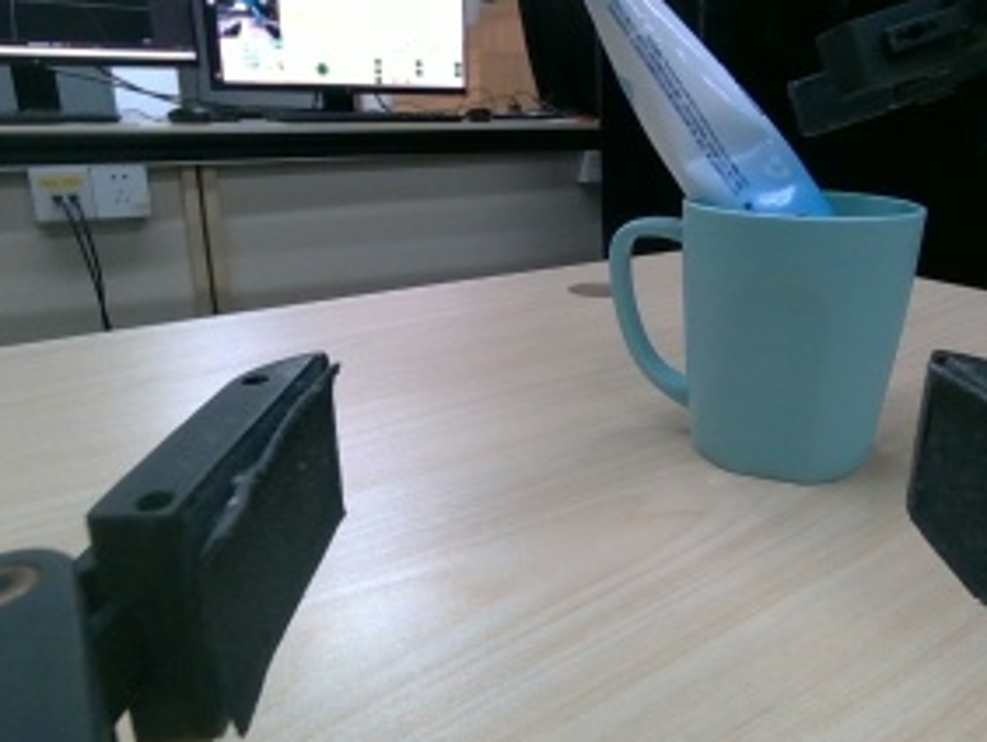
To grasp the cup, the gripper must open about 0.106 m.
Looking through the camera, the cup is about 0.259 m away.
